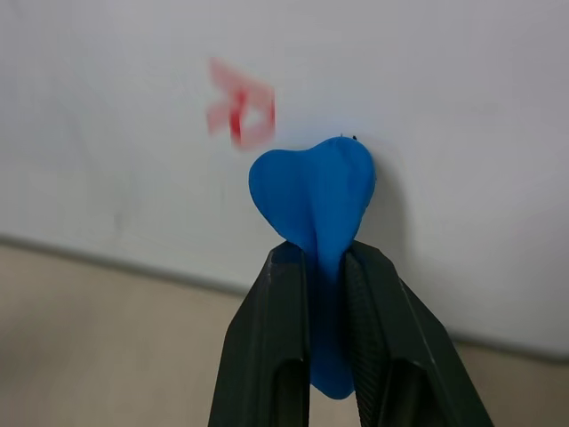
- What is the depth value of the eraser near (313, 190) in centimeters?
- Approximately 9.3 centimeters.
- Camera distance of the point at (479, 348) in centimeters?
- About 15.0 centimeters.
- What depth does the camera see the point at (127, 294) at in centimeters?
- It's 16.2 centimeters away.
- Which is at less depth: the point at (191, 20) or the point at (396, 203)?
- The closer one is the point at (191, 20).
